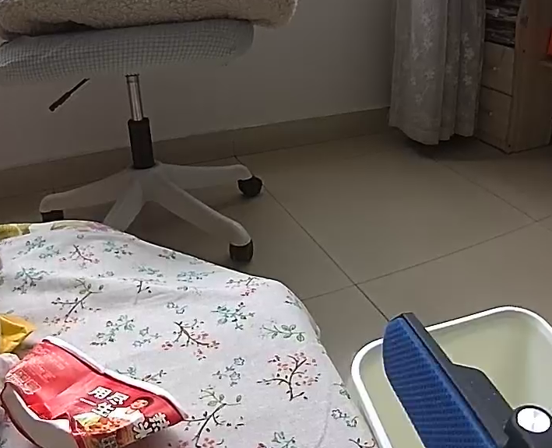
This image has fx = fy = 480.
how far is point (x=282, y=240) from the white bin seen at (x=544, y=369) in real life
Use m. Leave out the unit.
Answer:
0.73
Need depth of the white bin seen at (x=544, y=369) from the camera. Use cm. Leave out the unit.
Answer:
43
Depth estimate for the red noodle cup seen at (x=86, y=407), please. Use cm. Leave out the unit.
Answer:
32
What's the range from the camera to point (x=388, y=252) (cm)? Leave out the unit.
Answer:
106
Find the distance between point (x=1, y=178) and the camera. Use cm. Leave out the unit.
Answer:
129
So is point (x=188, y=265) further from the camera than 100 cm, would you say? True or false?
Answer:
false
